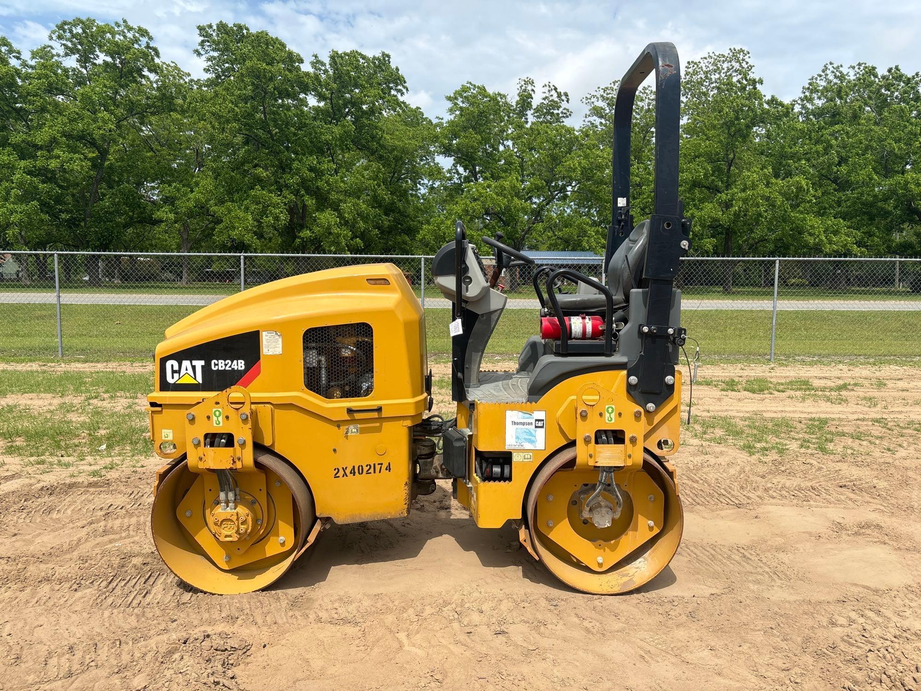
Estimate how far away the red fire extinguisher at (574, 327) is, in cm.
403.5
